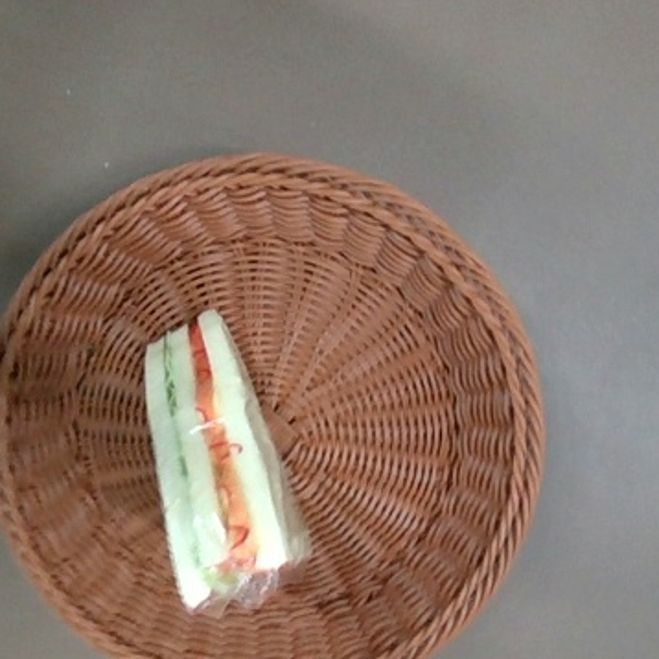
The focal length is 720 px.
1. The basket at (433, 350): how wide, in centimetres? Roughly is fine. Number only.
29
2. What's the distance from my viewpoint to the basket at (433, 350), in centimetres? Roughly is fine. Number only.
40
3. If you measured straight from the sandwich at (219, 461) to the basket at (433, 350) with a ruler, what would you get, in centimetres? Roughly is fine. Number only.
15
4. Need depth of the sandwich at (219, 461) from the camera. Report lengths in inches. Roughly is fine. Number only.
13
